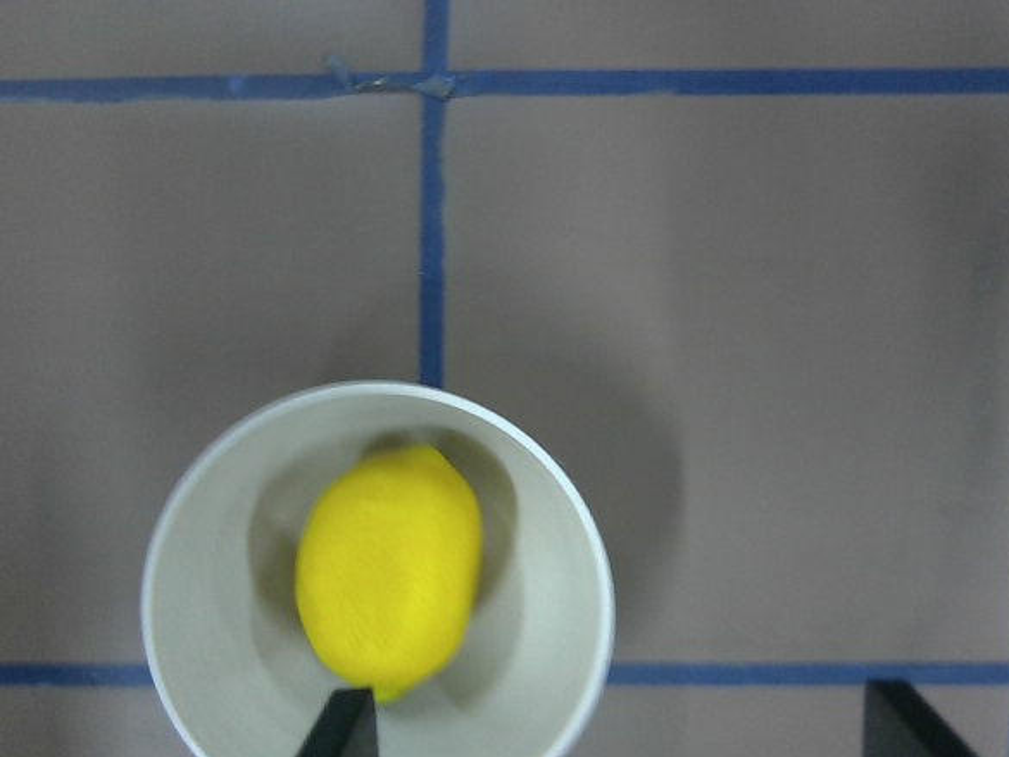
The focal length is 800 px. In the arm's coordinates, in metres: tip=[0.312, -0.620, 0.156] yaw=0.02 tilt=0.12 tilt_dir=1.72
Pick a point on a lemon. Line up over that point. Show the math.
Lemon: at (392, 535)
Where the gripper would land: (599, 597)
Gap right in the picture ≈ -0.068 m
Gap up in the picture ≈ 0.019 m
Picture right, in the arm's axes = (cos(yaw), sin(yaw)) = (cos(0.02), sin(0.02)) = (1.000, 0.020)
Picture up, in the arm's axes = (-sin(yaw), cos(yaw)) = (-0.020, 1.000)
Move = gap right × picture right + gap up × picture up = -0.068 × (1.000, 0.020) + 0.019 × (-0.020, 1.000) = (-0.068, 0.018) m
Goal = tip + move = (0.312, -0.620) + (-0.068, 0.018) = (0.244, -0.602) m
Length of the move = √((-0.068)² + 0.018²) = 0.070 m
Lined up already (within 0.02 m)? 0.070 ≥ 0.02, so no
